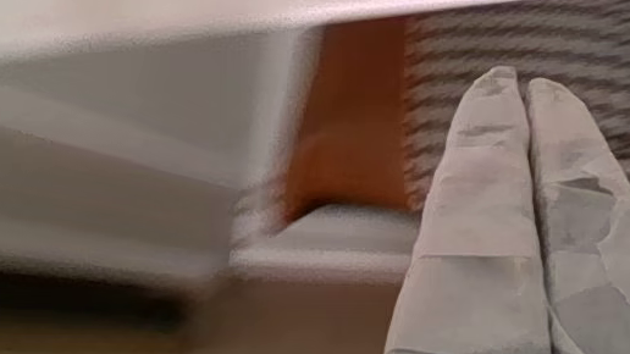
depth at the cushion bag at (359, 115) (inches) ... 29.8
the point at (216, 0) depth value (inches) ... 16.9
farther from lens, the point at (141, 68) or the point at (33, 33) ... point at (141, 68)
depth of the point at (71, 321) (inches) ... 38.9
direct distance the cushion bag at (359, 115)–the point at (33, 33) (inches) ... 12.8
